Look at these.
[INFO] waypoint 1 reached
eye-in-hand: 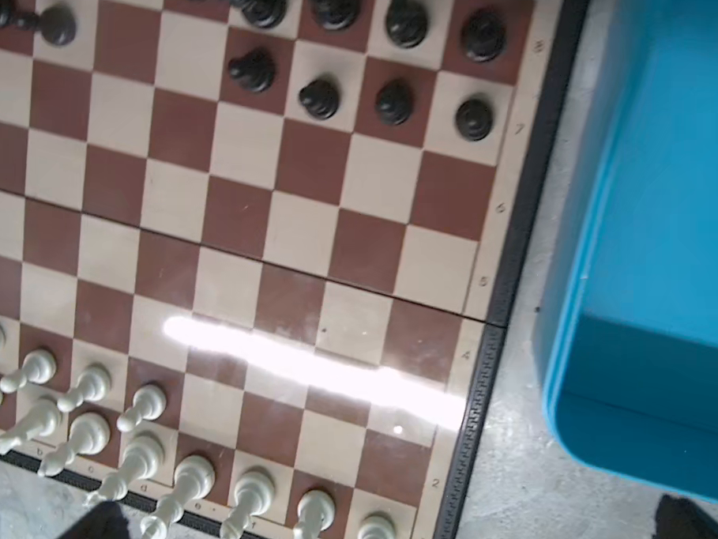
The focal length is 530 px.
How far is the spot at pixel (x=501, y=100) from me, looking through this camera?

209mm

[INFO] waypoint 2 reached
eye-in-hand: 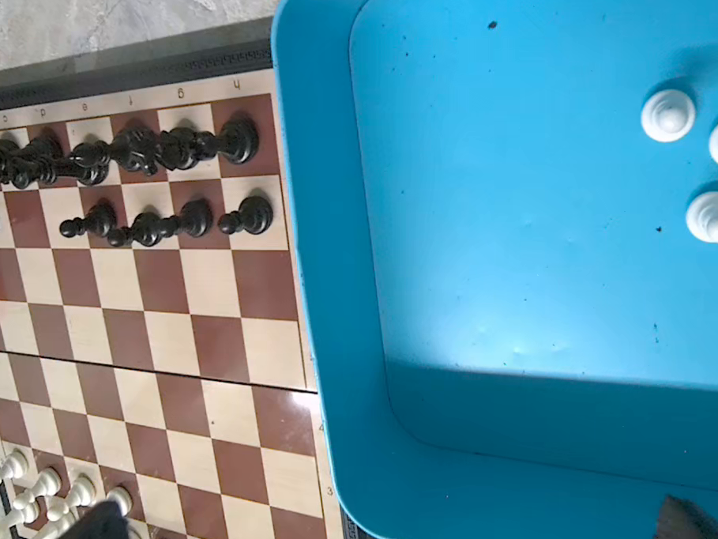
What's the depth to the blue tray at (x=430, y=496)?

214mm

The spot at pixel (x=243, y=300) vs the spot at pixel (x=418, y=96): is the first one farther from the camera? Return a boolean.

true

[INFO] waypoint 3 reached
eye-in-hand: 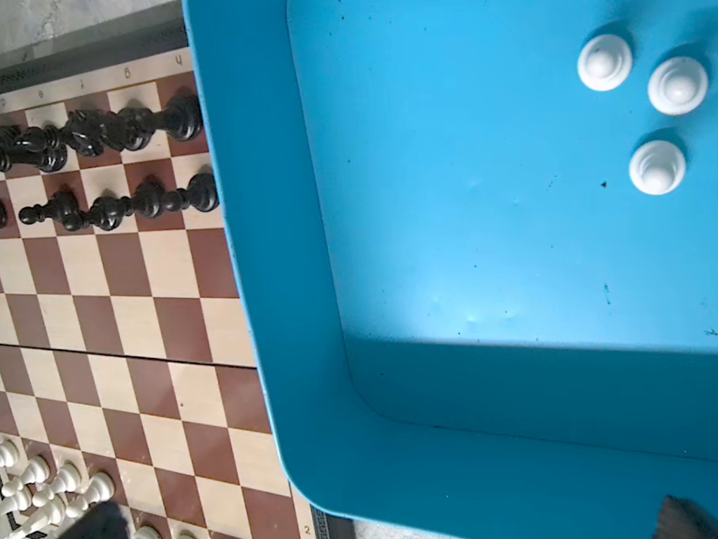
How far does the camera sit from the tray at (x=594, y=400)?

195mm

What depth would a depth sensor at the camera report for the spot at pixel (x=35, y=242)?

303mm

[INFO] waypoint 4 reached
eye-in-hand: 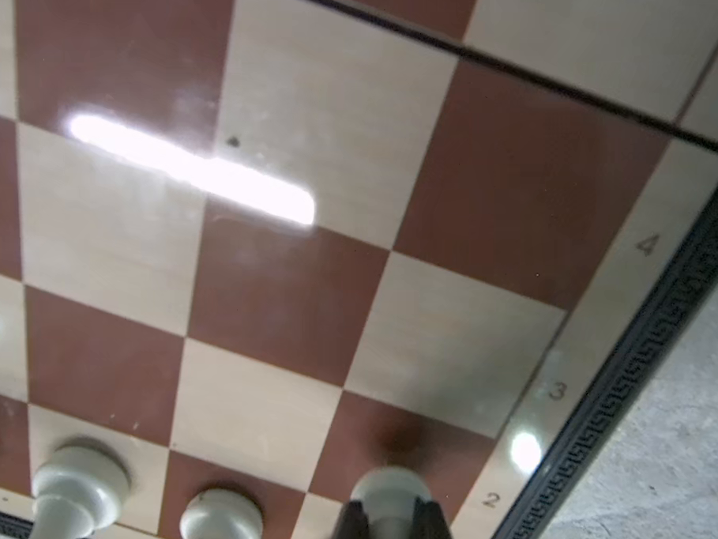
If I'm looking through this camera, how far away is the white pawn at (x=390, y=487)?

102mm

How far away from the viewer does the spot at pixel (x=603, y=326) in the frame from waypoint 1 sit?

235mm

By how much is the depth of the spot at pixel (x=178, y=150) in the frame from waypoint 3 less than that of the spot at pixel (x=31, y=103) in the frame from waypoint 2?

47mm

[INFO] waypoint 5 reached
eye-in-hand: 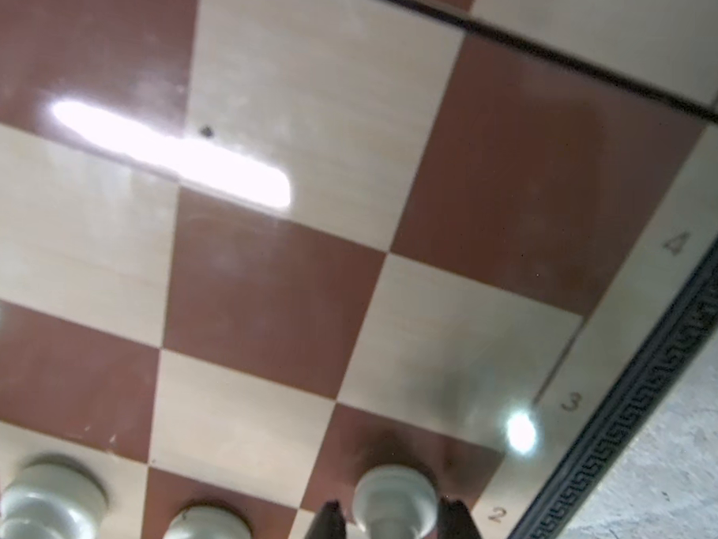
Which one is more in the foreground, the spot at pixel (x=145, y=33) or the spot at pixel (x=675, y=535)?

the spot at pixel (x=145, y=33)

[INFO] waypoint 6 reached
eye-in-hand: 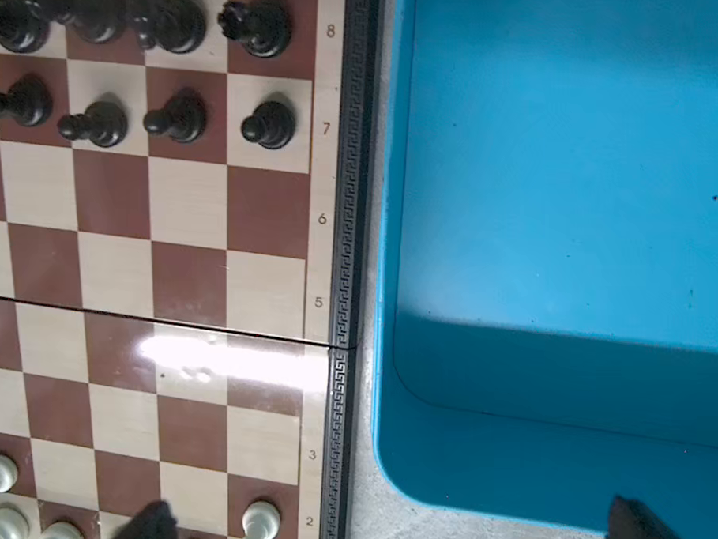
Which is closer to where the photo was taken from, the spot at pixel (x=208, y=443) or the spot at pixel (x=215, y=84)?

the spot at pixel (x=215, y=84)

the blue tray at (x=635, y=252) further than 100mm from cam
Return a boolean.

true

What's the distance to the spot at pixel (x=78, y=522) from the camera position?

265mm

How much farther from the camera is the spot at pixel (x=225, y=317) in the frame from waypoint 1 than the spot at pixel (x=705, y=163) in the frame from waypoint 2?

92mm

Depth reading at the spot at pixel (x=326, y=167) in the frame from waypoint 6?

192mm

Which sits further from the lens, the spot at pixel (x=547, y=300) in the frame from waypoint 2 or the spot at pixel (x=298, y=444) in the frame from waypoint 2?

the spot at pixel (x=298, y=444) in the frame from waypoint 2

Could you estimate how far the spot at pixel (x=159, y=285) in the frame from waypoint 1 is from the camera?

264mm

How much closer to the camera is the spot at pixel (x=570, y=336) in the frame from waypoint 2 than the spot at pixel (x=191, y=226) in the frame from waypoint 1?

49mm

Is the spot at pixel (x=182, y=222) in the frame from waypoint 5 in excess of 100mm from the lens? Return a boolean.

false

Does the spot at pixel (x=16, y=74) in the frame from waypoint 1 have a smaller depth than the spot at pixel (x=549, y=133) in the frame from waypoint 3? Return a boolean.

false

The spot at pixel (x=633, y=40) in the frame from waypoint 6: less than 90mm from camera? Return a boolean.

false

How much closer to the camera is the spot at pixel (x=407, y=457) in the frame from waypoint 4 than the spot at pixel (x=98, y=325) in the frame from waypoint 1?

166mm

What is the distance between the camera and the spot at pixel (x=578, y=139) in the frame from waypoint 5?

65mm

